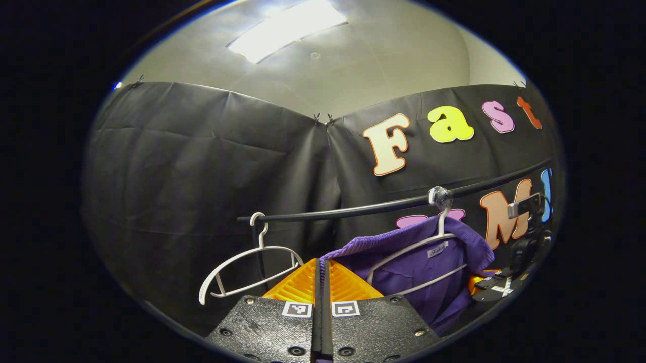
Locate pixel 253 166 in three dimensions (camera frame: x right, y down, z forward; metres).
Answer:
(-0.268, -0.069, 0.580)

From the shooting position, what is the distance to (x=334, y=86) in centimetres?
138.3

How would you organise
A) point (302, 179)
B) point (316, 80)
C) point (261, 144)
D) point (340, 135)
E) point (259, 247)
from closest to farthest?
point (259, 247)
point (261, 144)
point (302, 179)
point (340, 135)
point (316, 80)

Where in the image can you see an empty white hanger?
(249, 272)

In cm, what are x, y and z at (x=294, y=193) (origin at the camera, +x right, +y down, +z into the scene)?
(-12.2, 5.4, 69.3)

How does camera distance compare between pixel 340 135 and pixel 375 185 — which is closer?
pixel 375 185

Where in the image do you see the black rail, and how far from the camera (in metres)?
(383, 205), 0.230 metres

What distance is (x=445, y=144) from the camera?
51.4 centimetres

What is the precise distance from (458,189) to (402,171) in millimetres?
477

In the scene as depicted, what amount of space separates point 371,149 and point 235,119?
655 mm

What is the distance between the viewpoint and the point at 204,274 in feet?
1.133

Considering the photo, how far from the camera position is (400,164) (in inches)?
25.61

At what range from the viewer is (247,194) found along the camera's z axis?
0.538 meters

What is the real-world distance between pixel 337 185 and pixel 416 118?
591mm

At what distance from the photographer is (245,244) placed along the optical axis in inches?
19.16

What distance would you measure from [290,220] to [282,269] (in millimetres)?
440

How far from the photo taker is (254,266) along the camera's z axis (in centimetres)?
49.1

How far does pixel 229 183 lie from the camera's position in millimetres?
499

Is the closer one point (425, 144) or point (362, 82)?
point (425, 144)
